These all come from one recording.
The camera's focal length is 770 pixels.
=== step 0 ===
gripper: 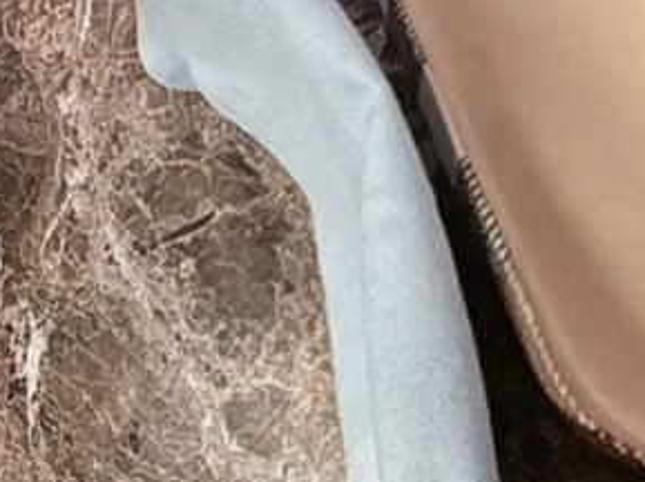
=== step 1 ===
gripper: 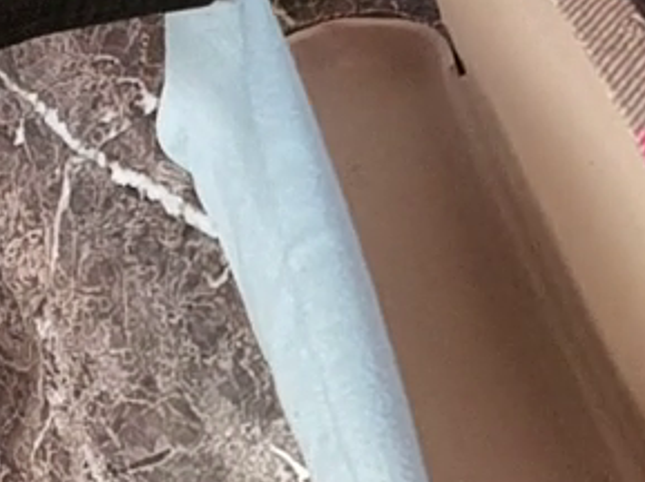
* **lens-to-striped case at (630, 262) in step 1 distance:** 11 centimetres
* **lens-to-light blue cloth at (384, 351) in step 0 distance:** 10 centimetres
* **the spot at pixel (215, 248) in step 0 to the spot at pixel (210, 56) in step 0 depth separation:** 5 centimetres
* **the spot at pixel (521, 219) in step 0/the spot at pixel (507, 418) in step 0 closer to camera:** The spot at pixel (521, 219) in step 0
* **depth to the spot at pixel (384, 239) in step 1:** 17 centimetres
